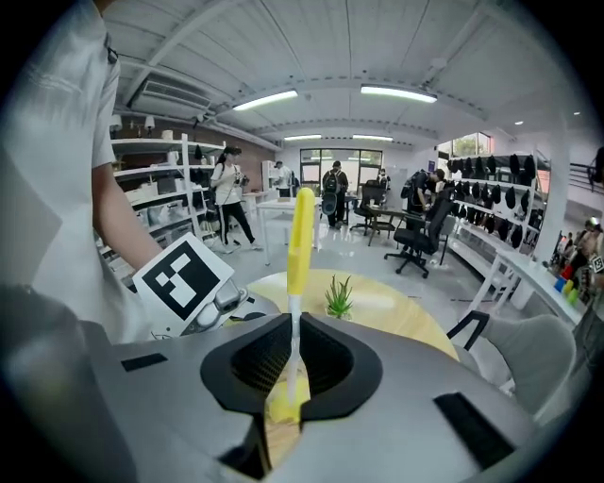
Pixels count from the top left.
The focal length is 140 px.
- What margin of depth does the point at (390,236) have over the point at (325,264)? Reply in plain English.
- About 89 cm.
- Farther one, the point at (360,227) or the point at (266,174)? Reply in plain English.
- The point at (266,174) is deeper.
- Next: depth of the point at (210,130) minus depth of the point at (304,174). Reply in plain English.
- Depth difference is -278 cm.
